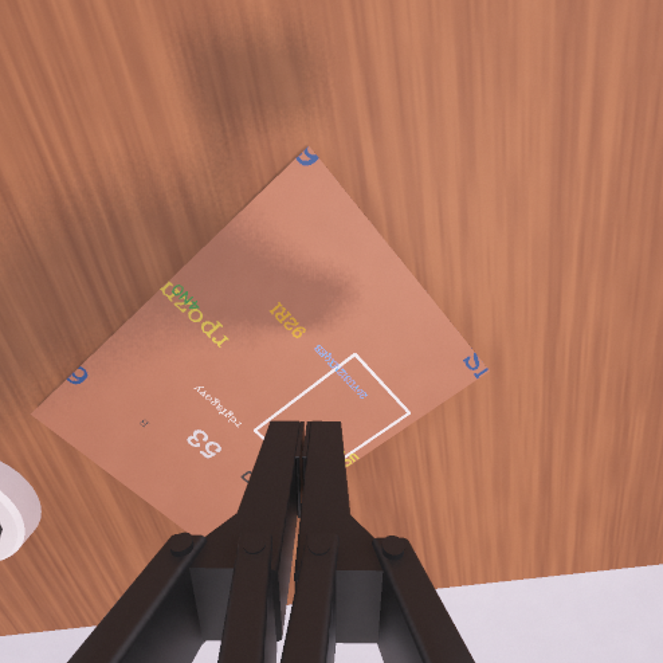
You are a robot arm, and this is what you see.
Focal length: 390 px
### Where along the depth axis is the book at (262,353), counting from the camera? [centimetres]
24.0

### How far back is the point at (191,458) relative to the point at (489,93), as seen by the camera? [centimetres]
7.6

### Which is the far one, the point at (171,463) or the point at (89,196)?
point at (171,463)

